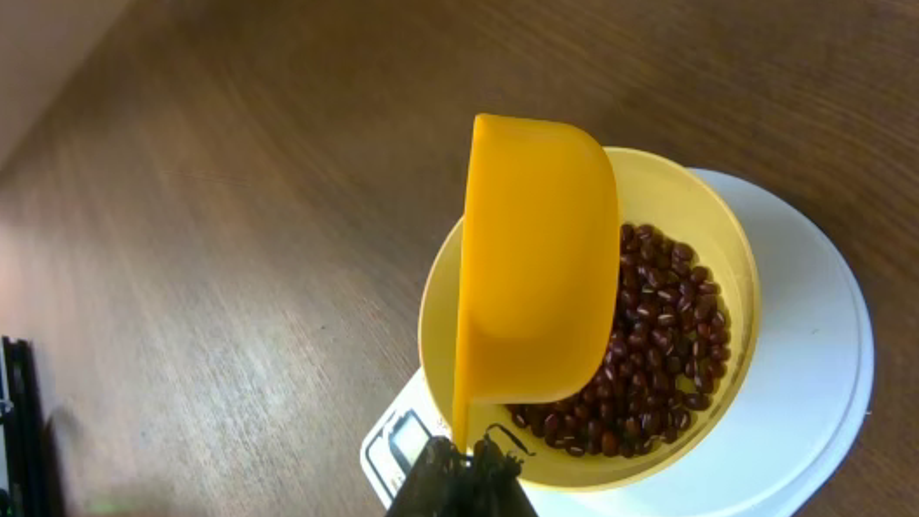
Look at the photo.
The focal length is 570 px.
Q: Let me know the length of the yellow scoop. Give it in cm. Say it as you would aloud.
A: Six centimetres.
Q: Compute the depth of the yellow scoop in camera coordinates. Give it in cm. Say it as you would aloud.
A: Ten centimetres.
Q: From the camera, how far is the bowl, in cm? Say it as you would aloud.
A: Twenty centimetres.
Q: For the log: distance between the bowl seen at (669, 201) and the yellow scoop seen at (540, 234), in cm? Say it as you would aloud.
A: Twelve centimetres.
